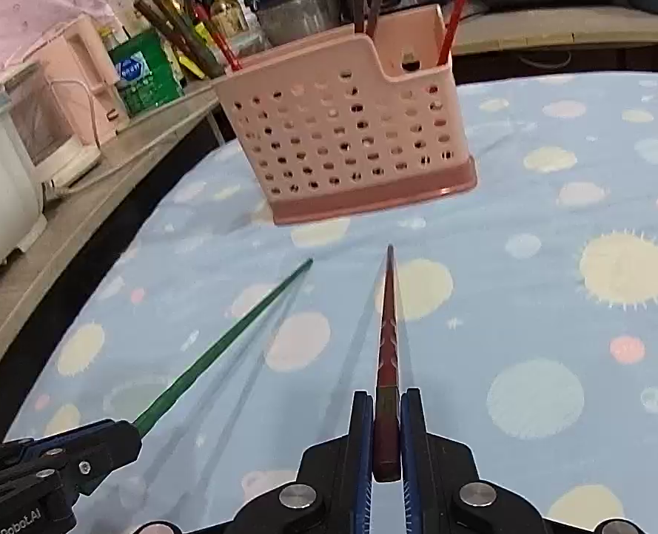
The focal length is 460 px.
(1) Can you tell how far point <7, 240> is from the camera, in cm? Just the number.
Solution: 45.3
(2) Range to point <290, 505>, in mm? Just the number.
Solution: 72
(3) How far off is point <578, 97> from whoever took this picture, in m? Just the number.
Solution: 0.429
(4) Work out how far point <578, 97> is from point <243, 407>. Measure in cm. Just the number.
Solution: 45.4
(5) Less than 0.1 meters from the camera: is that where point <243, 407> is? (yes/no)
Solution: No
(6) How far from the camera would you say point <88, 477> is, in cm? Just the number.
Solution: 14.0
